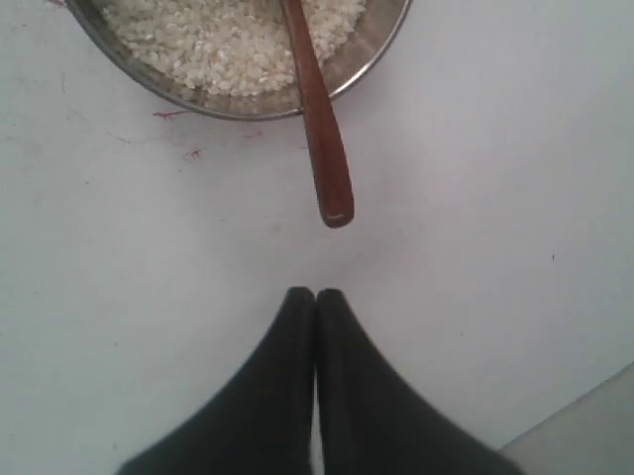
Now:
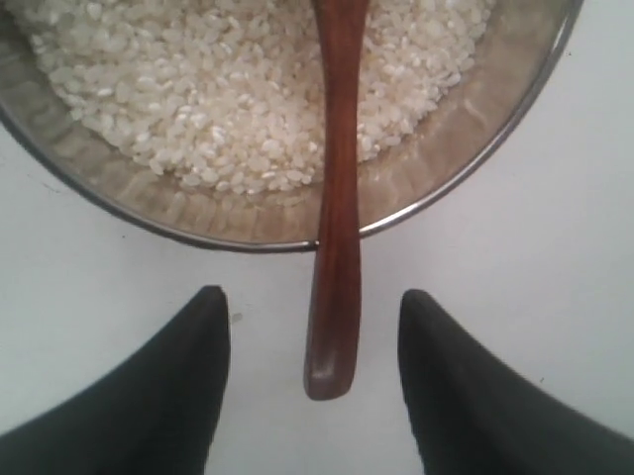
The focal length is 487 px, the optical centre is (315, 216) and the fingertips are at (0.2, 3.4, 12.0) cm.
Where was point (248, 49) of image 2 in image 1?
out of view
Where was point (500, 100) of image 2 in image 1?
out of view
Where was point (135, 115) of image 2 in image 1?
[169, 50]
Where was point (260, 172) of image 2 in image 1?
[257, 79]
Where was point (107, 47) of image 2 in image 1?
[144, 8]
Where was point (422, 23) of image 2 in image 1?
out of view
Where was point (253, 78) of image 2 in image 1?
[237, 16]
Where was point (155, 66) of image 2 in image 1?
[174, 17]
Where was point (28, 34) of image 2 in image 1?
[100, 8]
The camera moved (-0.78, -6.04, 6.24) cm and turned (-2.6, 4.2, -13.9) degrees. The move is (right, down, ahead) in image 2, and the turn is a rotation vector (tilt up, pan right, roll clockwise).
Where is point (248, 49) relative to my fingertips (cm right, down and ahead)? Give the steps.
In image 1: out of view, so can't triangulate
Depth by eye ≈ 13.0 cm
Right of the camera = (x - centre x) × depth / focal length = (248 - 315) × 13.0 / 487 = -1.8 cm
Down from the camera = (y - centre y) × depth / focal length = (49 - 216) × 13.0 / 487 = -4.5 cm
From the fingertips = (right, down, depth) - fingertips = (-1.8, -4.5, 13.0) - (0.2, 3.4, 12.0) = (-2.0, -7.9, 1.0) cm
Between the fingers? no
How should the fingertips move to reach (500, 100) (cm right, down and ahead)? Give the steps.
In image 1: out of view, so can't triangulate
Depth by eye ≈ 13.5 cm
Right of the camera = (x - centre x) × depth / focal length = (500 - 315) × 13.5 / 487 = 5.1 cm
Down from the camera = (y - centre y) × depth / focal length = (100 - 216) × 13.5 / 487 = -3.2 cm
From the fingertips = (right, down, depth) - fingertips = (5.1, -3.2, 13.5) - (0.2, 3.4, 12.0) = (4.9, -6.6, 1.5) cm
Between the fingers? no
